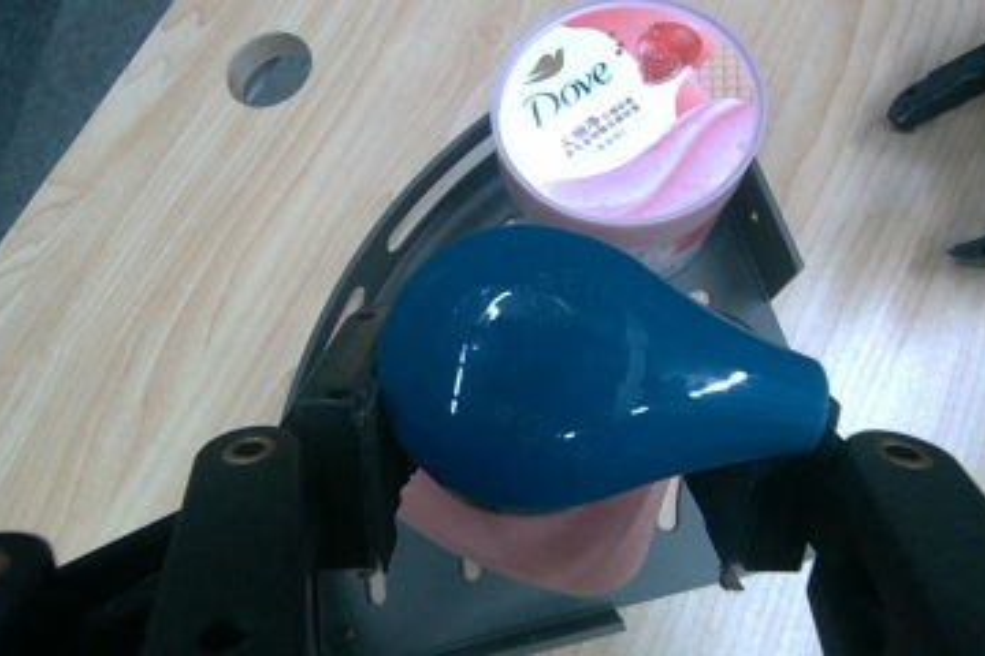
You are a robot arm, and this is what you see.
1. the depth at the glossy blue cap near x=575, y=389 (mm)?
Roughly 74 mm.
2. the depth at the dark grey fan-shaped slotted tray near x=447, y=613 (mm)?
Roughly 237 mm.
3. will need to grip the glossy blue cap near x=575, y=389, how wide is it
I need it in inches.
Roughly 1.9 in.
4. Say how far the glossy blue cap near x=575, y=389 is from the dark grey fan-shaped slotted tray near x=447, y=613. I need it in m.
Roughly 0.196 m.
